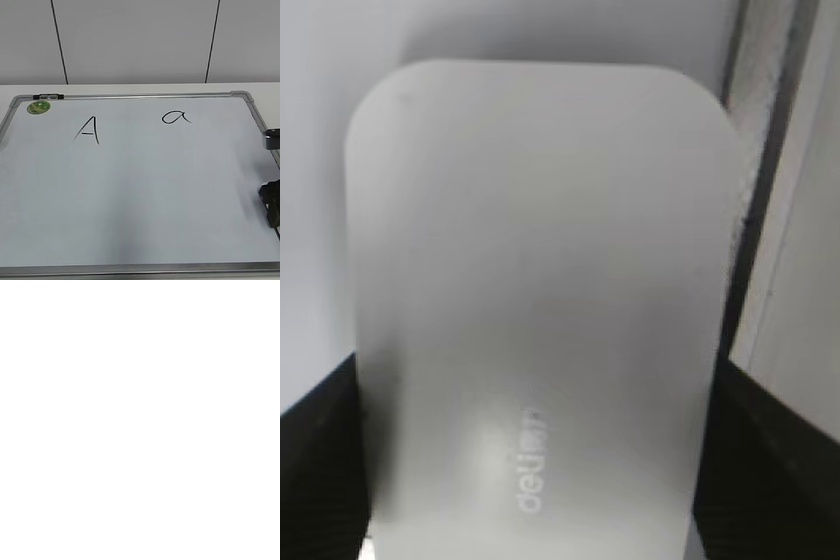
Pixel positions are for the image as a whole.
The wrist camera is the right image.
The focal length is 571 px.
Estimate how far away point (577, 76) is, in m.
0.082
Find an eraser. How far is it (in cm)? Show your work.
Position in the image: (533, 303)
Endpoints: (356, 310), (721, 310)
Apparent span = 721 - 356 = 365 px
True span: about 5.8 cm
Depth = focal length * true span / apparent span = 571 * 5.8 / 365 = 9.1 cm
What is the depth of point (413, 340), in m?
0.092
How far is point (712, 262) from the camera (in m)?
0.089
